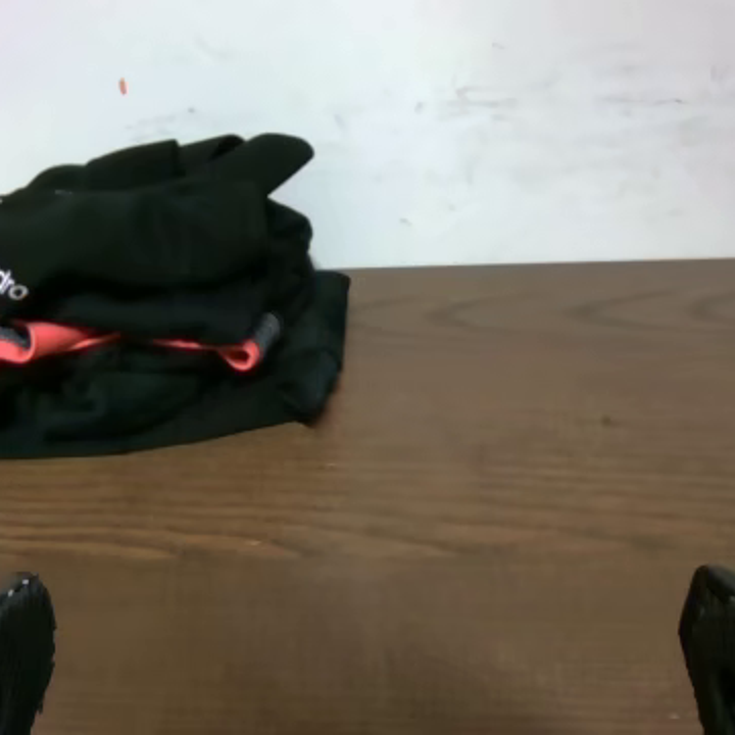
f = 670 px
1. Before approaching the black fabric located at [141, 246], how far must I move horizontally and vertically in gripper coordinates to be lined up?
0.112 m left, 0.024 m down
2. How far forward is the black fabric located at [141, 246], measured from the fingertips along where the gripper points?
About 0.273 m
